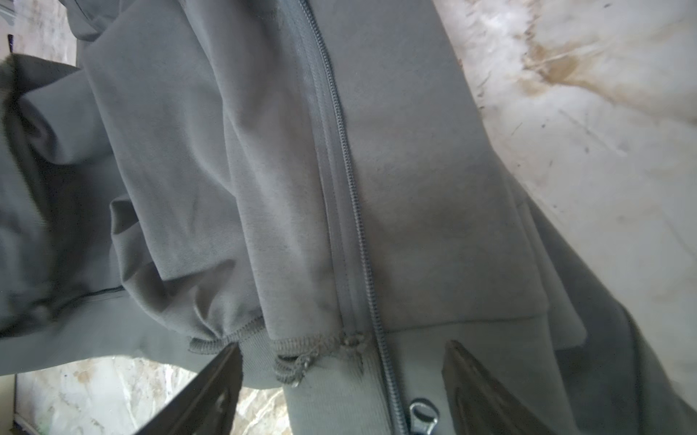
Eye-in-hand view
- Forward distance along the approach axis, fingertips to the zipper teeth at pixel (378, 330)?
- 0.021 m
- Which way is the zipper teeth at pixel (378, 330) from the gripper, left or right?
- right
